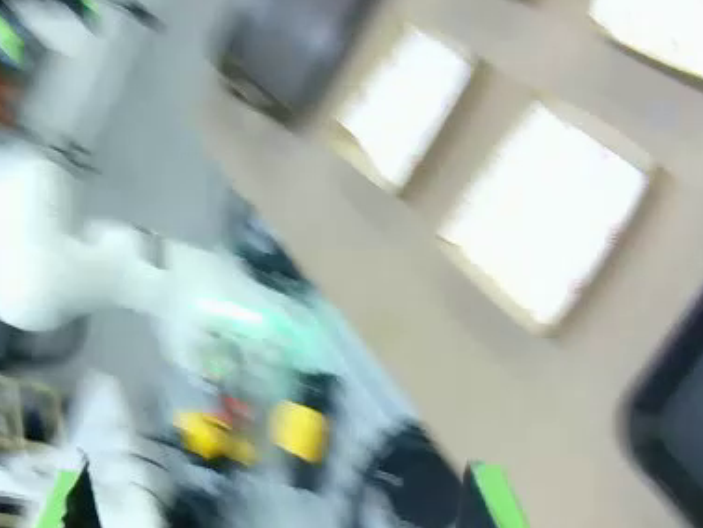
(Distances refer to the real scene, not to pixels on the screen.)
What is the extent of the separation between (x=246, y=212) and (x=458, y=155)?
47.9 cm

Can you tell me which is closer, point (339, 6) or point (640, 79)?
point (640, 79)

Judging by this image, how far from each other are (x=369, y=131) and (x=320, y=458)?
0.40 m

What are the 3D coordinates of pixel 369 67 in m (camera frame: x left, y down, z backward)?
(-0.021, -0.206, -0.691)

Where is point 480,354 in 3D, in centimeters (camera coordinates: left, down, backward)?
(-9.9, 6.7, -50.2)

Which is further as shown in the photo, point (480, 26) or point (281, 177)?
point (281, 177)

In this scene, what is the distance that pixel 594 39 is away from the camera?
0.49 m

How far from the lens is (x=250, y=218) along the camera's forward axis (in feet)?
3.20

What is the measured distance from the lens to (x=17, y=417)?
313.5 centimetres

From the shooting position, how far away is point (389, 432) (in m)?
0.73

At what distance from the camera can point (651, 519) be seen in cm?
36.6

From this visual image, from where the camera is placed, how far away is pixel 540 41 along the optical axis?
1.726ft

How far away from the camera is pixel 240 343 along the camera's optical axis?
3.126 feet

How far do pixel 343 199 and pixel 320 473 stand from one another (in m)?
0.34

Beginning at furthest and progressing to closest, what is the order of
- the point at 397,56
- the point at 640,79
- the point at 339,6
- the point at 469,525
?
1. the point at 339,6
2. the point at 397,56
3. the point at 640,79
4. the point at 469,525

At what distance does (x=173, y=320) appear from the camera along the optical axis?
36.27 inches

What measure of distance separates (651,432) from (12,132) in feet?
13.09

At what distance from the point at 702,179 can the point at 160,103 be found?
10.659 ft

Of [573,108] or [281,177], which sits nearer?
[573,108]

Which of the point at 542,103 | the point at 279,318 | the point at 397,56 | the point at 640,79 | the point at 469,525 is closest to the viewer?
the point at 469,525

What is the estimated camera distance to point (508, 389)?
47.5cm

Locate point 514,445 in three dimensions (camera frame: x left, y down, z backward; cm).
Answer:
(-11.7, 12.6, -45.7)

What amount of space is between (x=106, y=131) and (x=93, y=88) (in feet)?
0.97
